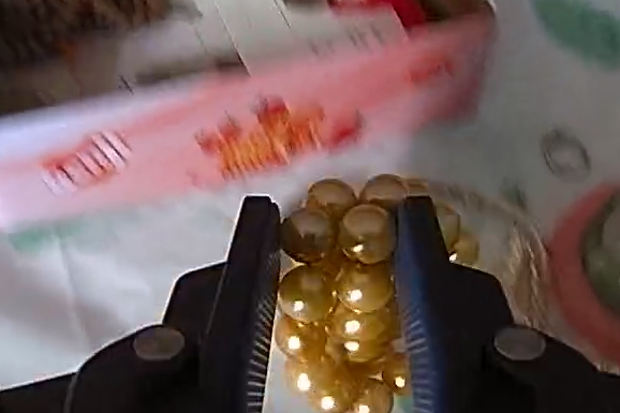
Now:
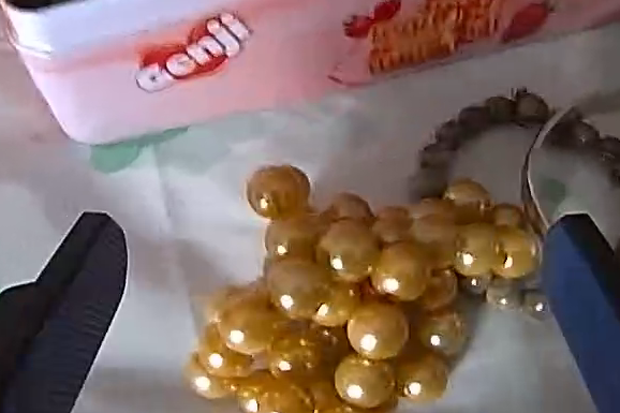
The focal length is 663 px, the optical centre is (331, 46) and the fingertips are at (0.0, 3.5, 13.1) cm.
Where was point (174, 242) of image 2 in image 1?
[75, 303]
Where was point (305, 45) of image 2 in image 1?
[170, 156]
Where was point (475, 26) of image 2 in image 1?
[301, 139]
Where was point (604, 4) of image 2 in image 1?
[409, 118]
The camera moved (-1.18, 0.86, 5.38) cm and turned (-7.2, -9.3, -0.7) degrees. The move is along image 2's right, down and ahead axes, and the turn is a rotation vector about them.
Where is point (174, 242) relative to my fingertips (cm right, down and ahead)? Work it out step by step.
In image 1: (75, 303)
Lens distortion: too large to triangulate
Depth ≈ 14.6 cm
Right of the camera ≈ -3.7 cm
Down from the camera ≈ 4.6 cm
From the fingertips = (right, down, depth) - fingertips = (-3.7, 4.6, 14.6) - (0.0, 3.5, 13.1) = (-3.7, 1.1, 1.5) cm
Between the fingers? maybe
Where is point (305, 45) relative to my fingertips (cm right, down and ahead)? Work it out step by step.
In image 1: (170, 156)
Lens distortion: too large to triangulate
Depth ≈ 16.1 cm
Right of the camera = (x - centre x) · depth / focal length = (305 - 331) · 16.1 / 663 = -0.6 cm
Down from the camera = (y - centre y) · depth / focal length = (45 - 46) · 16.1 / 663 = 0.0 cm
From the fingertips = (right, down, depth) - fingertips = (-0.6, 0.0, 16.1) - (0.0, 3.5, 13.1) = (-0.6, -3.5, 3.0) cm
Between the fingers? no
